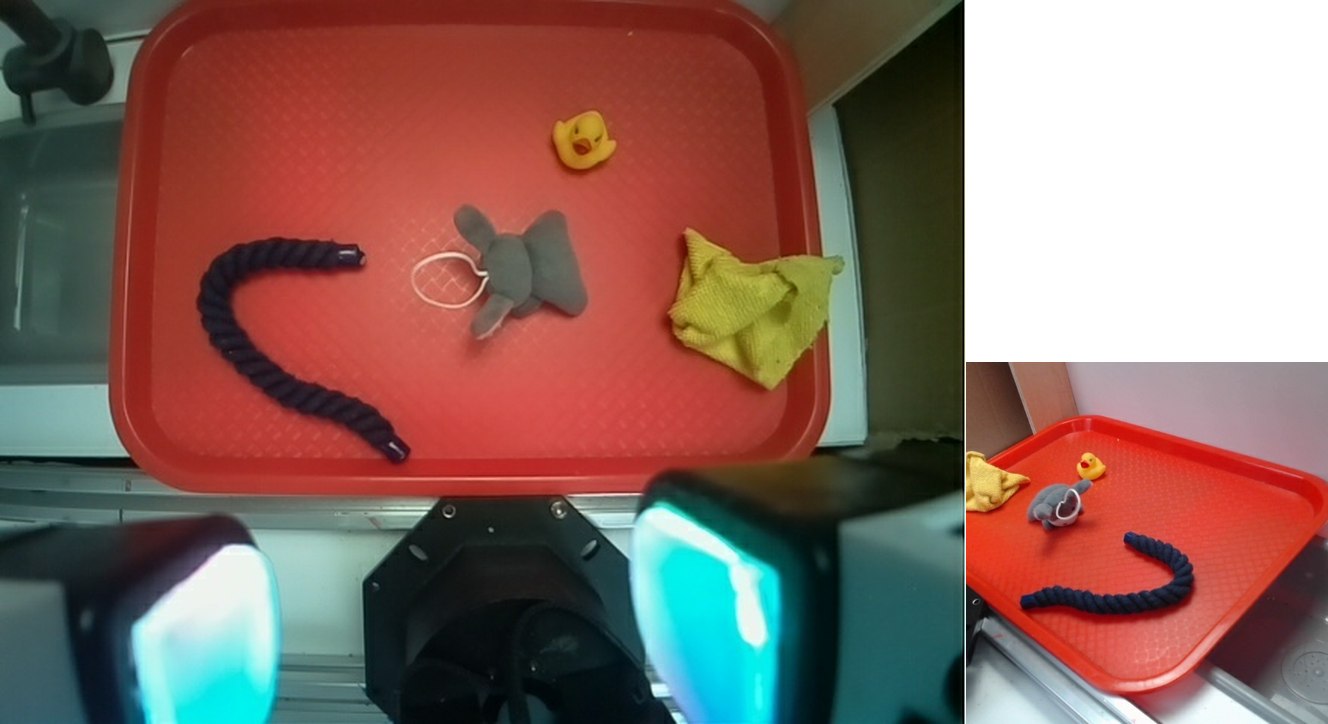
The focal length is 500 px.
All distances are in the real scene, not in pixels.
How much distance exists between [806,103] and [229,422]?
398 mm

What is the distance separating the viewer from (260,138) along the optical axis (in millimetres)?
288

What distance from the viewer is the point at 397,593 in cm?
26.1

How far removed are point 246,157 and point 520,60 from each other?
0.572 ft

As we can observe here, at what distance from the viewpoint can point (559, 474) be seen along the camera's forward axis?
27.0 cm

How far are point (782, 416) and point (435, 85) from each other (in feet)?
0.937

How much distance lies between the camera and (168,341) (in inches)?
11.04

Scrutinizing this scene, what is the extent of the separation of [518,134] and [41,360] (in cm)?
31.9

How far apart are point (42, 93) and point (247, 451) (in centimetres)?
27.7

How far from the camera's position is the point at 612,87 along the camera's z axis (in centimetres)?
29.5

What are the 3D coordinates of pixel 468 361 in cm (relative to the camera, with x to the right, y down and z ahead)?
(0.6, -0.5, 28.5)

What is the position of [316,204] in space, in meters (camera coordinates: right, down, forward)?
(-0.083, -0.096, 0.287)

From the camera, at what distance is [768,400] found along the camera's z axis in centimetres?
28.6

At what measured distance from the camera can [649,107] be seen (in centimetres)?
29.5

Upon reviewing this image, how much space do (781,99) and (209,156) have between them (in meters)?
0.350

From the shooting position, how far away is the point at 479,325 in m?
0.270

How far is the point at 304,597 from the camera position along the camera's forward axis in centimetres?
27.8

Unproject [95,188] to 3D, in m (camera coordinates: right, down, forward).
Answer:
(-0.223, -0.112, 0.289)
